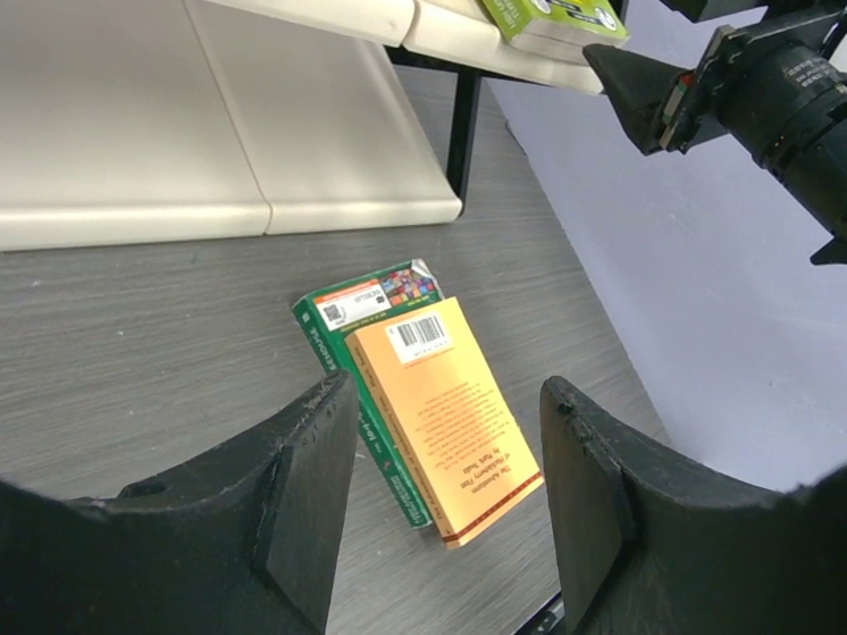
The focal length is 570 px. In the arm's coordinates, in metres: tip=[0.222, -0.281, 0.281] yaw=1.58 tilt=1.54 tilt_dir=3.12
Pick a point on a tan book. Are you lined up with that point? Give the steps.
Tan book: at (416, 351)
Going straight down, the gripper lands at: (145, 580)
Error right in the picture ≈ 0.133 m
Error up in the picture ≈ 0.181 m
Picture right, in the arm's axes = (cos(yaw), sin(yaw)) = (cos(1.58), sin(1.58)) = (-0.009, 1.000)
Picture up, in the arm's axes = (-sin(yaw), cos(yaw)) = (-1.000, -0.009)
Move = error right * picture right + error up * picture up = 0.133 * (-0.009, 1.000) + 0.181 * (-1.000, -0.009) = (-0.182, 0.131) m
Goal = tip + move = (0.222, -0.281) + (-0.182, 0.131) = (0.040, -0.150) m
Distance to move = sqrt((-0.182)^2 + 0.131^2) = 0.224 m
Lined up (within 0.02 m)? 0.224 >= 0.02, so no
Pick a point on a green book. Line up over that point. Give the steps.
Green book: at (384, 294)
Going straight down, the gripper lands at: (145, 580)
Error right in the picture ≈ 0.108 m
Error up in the picture ≈ 0.236 m
Picture right, in the arm's axes = (cos(yaw), sin(yaw)) = (cos(1.58), sin(1.58)) = (-0.009, 1.000)
Picture up, in the arm's axes = (-sin(yaw), cos(yaw)) = (-1.000, -0.009)
Move = error right * picture right + error up * picture up = 0.108 * (-0.009, 1.000) + 0.236 * (-1.000, -0.009) = (-0.237, 0.106) m
Goal = tip + move = (0.222, -0.281) + (-0.237, 0.106) = (-0.015, -0.175) m
Distance to move = sqrt((-0.237)^2 + 0.106^2) = 0.260 m
Already lined up (within 0.02 m)? 0.260 >= 0.02, so no
